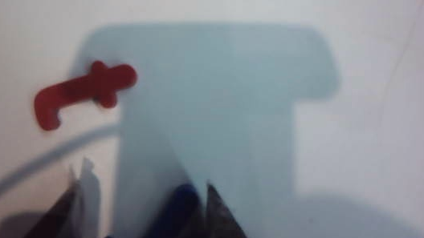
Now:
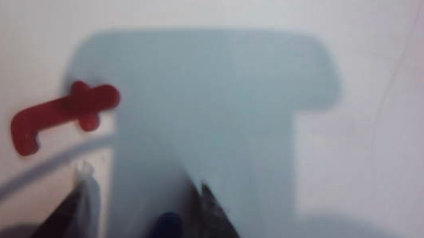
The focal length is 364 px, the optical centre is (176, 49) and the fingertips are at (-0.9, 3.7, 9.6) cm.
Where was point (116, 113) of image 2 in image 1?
[127, 98]
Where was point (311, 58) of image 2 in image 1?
[311, 50]
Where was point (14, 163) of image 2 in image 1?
[37, 139]
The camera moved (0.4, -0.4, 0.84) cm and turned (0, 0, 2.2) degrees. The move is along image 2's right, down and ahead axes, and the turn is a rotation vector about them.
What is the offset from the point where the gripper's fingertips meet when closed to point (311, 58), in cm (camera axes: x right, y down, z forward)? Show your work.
Same point in image 1: (311, 50)
Lens distortion: small
With the camera's turn undone = (311, 50) rotated by (0, 0, -2.2) degrees = (311, 45)
Disparity in y = 45 − 58 = -13 px
Pixels from centre = 45 − 49 = -4 px
Depth = (focal length × move down − pixels from centre × move ahead) ÷ disparity = (364 × (-0.4) − (-4) × 0.84) ÷ (-13) = (-145.6 − (-3.36)) ÷ (-13) = -142.24 ÷ (-13) = 10.9 cm
Right of the camera = (x − centre x) × depth ÷ focal length = (311 − 176) × 10.9 ÷ 364 = 4.0 cm
Down from the camera = (y − centre y) × depth ÷ focal length = (58 − 49) × 10.9 ÷ 364 = 0.3 cm
Offset = (right, down, depth) − fingertips = (4.0, 0.3, 10.9) − (-0.9, 3.7, 9.6) = (4.9, -3.4, 1.3) cm
Between the fingers? no
